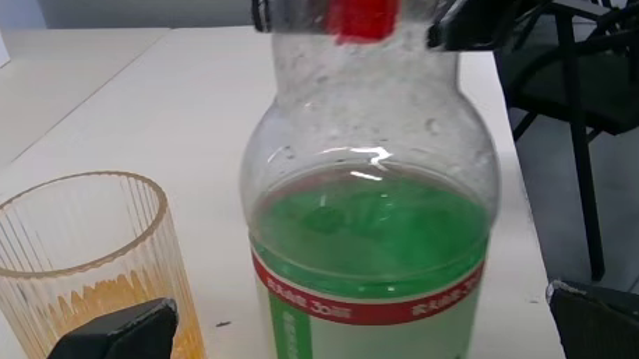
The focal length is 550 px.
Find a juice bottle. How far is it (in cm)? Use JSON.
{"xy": [355, 147], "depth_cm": 12.4}
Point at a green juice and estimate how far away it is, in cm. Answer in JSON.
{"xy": [345, 252], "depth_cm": 12.8}
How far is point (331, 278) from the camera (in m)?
0.131
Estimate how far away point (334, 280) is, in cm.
13.1
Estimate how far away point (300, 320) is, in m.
0.141
